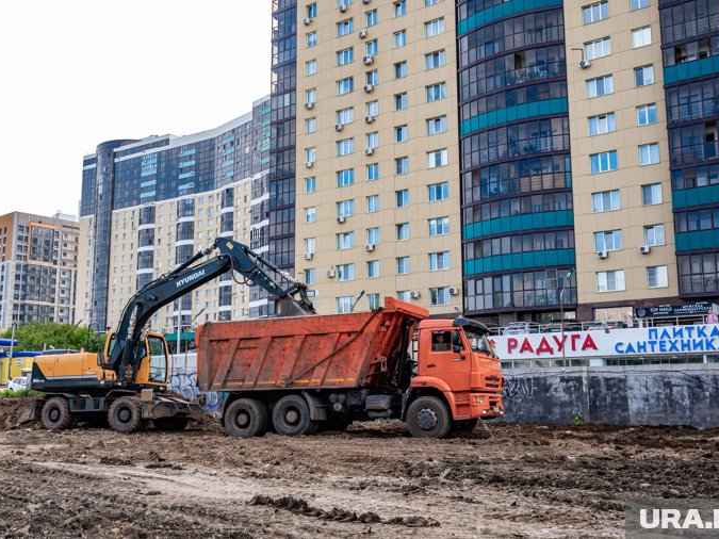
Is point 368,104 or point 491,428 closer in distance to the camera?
point 491,428

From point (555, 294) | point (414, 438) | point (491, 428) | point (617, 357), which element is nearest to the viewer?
point (414, 438)

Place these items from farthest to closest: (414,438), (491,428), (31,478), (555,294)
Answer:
(555,294) > (491,428) > (414,438) > (31,478)

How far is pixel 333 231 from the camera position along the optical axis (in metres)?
63.6

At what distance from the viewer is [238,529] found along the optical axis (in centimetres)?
795

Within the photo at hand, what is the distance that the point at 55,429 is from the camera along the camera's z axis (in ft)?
78.0

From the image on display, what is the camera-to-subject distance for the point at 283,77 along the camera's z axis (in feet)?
251

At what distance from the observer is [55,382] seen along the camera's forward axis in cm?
2436

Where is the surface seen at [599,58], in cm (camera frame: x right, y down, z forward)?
(1695, -1495, 5312)

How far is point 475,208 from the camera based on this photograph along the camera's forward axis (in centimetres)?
5643

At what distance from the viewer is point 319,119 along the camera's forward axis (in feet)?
217

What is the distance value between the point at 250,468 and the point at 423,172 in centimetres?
4831

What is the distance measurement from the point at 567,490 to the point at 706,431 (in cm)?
1423

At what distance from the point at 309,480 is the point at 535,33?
163 feet

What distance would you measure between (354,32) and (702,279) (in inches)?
1404

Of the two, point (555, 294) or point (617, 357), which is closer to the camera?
point (617, 357)

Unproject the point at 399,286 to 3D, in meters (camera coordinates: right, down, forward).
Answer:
(3.19, 1.30, 59.23)

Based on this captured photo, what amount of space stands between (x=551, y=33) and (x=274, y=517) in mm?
52270

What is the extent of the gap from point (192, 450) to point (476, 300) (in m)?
40.2

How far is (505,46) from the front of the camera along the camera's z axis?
55.9 metres

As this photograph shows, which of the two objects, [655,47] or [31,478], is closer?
[31,478]

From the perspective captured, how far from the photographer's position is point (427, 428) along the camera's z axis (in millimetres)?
19284

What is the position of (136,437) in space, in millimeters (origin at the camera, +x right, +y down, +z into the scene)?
(-6266, 4723, 21253)
